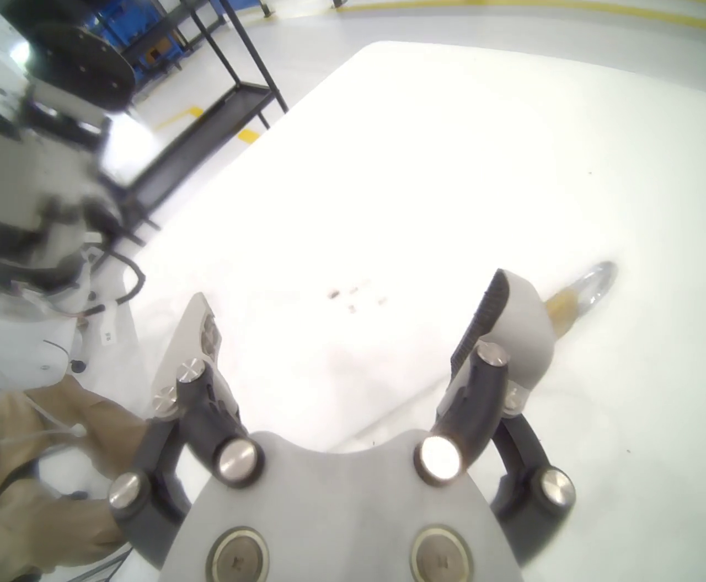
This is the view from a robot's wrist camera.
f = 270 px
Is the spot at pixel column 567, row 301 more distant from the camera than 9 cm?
Yes

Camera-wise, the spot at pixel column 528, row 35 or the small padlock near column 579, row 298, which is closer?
small padlock near column 579, row 298

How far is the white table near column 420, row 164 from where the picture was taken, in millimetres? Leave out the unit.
285

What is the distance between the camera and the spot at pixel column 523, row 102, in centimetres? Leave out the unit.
27.4

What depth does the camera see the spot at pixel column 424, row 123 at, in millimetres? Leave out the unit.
313

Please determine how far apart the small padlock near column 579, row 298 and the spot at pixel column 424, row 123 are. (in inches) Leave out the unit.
10.0

